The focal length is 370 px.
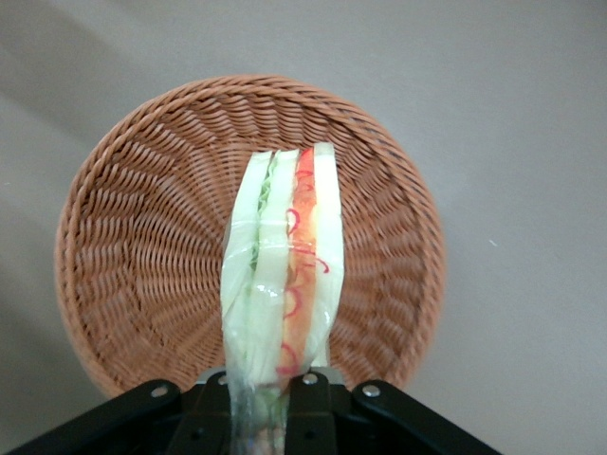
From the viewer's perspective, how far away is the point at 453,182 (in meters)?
0.322

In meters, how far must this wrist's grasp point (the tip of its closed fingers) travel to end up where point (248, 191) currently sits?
0.073

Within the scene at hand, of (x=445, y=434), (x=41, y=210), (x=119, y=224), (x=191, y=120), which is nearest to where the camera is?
(x=445, y=434)

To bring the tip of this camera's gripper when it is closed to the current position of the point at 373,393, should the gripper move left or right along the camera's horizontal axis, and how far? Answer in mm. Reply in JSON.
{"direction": "right", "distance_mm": 32}

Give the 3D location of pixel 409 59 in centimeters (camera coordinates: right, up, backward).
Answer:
(8.8, 14.7, -31.0)

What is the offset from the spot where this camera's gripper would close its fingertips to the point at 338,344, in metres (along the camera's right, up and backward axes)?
(0.040, -0.045, -0.156)

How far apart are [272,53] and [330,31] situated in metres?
0.052

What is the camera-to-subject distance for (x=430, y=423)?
9.4cm

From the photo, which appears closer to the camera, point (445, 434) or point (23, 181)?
point (445, 434)

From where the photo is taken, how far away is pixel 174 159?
0.996 feet

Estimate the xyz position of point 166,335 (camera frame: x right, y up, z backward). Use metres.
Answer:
(-0.122, -0.090, -0.321)

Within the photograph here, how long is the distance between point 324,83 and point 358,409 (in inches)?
10.74

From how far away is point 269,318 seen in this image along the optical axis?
0.426 feet

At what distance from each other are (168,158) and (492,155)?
27.6 centimetres

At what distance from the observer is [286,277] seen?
138 mm

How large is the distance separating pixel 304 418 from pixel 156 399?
0.145ft

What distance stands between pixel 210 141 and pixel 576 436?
432mm

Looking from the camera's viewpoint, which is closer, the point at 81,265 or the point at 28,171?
the point at 81,265

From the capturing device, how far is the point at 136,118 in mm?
264

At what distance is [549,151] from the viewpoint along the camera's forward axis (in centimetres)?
31.9

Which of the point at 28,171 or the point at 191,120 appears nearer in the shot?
the point at 191,120

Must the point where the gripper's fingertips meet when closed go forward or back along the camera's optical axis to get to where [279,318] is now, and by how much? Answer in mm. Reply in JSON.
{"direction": "back", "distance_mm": 33}

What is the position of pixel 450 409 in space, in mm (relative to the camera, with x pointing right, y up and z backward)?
(137, -168, -345)

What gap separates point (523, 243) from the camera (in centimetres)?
32.8

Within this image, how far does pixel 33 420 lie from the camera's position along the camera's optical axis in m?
0.345

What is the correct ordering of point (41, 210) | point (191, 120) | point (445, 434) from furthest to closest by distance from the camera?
1. point (41, 210)
2. point (191, 120)
3. point (445, 434)

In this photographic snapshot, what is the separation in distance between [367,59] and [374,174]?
0.347 feet
